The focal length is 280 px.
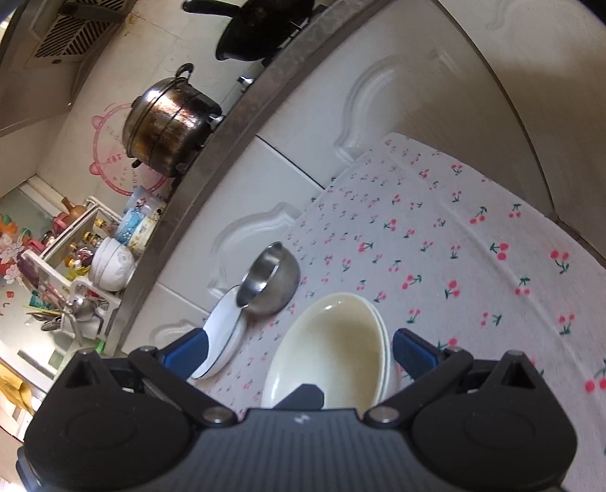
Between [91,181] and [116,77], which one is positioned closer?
[116,77]

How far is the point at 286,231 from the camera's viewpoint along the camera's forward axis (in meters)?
0.499

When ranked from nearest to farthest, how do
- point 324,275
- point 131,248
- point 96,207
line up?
point 324,275, point 131,248, point 96,207

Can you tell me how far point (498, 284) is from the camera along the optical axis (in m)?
0.133

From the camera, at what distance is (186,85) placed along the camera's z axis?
0.549 m

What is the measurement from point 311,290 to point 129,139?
57.2cm

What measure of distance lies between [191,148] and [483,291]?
2.163 ft

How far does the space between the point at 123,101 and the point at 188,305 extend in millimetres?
769

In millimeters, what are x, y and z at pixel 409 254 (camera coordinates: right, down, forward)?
(87, -7, 213)

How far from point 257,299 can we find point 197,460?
0.278 metres

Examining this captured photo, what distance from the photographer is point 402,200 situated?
0.264 meters

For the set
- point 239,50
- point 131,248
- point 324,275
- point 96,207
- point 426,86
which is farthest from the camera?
point 96,207

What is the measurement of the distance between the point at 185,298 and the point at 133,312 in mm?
164

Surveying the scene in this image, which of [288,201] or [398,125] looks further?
[288,201]

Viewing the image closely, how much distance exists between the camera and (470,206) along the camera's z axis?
18.2 centimetres

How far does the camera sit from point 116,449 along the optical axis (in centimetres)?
3.7

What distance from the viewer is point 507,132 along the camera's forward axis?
378mm

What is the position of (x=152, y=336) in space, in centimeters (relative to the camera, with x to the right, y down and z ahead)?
(-40.5, 19.9, 67.9)

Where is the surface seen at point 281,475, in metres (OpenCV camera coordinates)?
(-0.003, 0.037, 0.038)

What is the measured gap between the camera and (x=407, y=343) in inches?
4.25

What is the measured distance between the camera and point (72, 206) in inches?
29.40

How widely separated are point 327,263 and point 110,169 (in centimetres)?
101.3

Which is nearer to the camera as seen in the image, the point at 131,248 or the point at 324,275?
the point at 324,275
